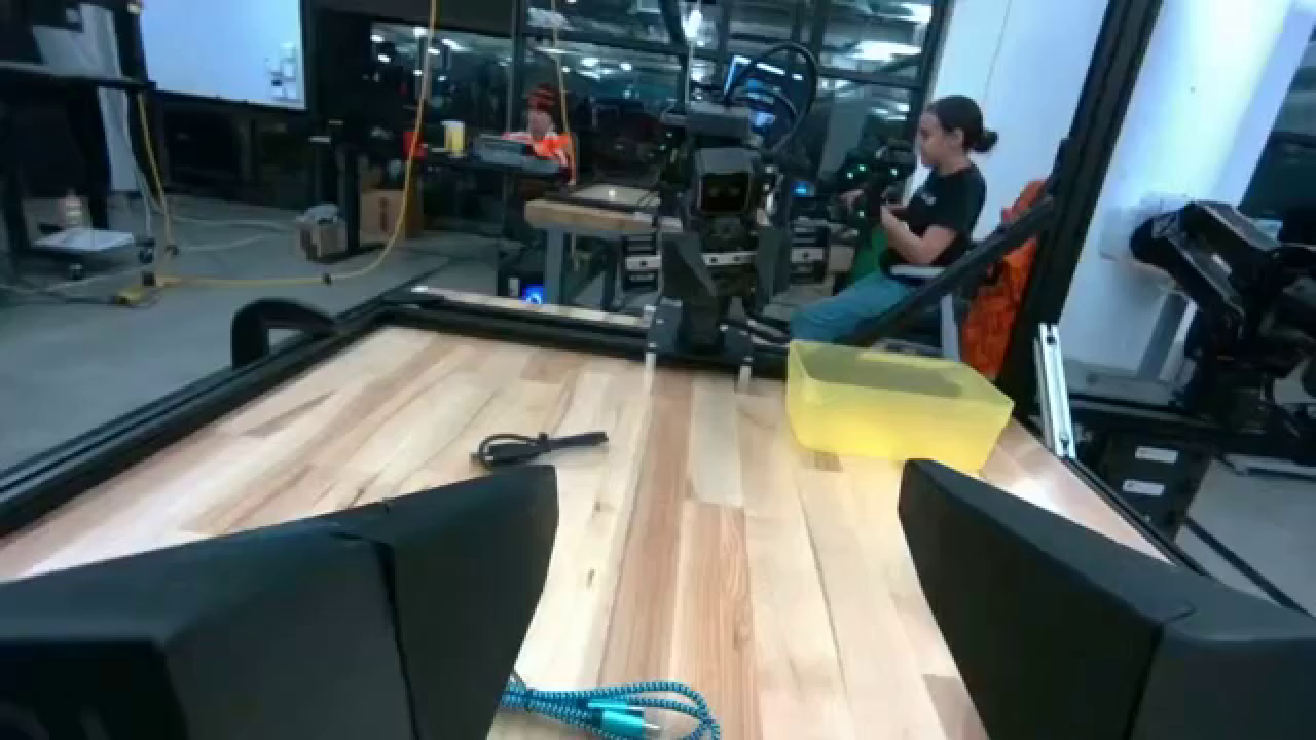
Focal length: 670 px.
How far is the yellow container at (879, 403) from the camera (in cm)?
57.9
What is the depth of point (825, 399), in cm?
58.1
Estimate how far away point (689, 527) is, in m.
0.455
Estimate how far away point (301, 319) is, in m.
0.655
